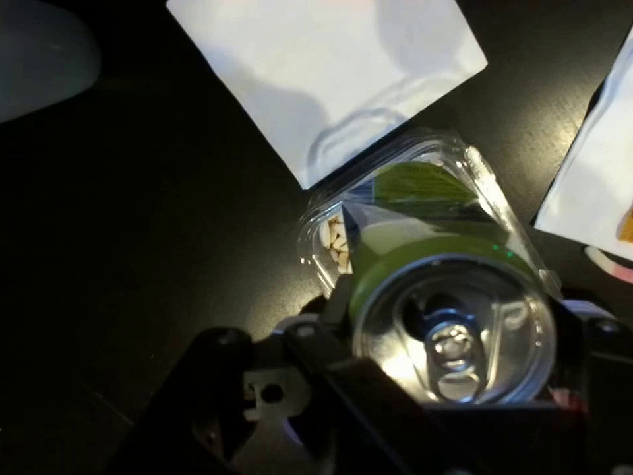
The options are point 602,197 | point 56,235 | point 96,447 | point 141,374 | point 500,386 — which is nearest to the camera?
point 500,386

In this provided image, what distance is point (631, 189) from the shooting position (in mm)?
368

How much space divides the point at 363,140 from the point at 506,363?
10.14 inches

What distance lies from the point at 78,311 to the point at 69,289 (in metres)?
0.022

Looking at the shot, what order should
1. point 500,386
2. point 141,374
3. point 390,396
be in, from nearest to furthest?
point 390,396 → point 500,386 → point 141,374

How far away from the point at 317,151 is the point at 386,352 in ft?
0.843

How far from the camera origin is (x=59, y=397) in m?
0.493

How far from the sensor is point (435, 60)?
347 millimetres

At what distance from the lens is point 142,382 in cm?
47.9

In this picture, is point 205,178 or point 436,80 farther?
point 205,178

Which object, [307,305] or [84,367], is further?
[84,367]

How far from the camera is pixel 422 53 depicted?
0.346 metres

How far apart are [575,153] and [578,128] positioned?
18mm

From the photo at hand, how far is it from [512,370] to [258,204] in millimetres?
289

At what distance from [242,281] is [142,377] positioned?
0.488 ft

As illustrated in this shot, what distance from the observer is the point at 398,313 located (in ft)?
0.471

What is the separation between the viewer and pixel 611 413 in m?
0.083

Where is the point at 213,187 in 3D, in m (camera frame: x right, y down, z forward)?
(-0.084, -0.041, 0.399)

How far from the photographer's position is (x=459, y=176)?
356 millimetres

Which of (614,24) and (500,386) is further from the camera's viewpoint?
(614,24)

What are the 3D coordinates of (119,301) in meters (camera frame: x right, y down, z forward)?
(-0.177, 0.058, 0.446)

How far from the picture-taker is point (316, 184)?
0.391 metres

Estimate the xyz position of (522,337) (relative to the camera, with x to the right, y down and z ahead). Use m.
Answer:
(0.061, 0.030, 0.140)
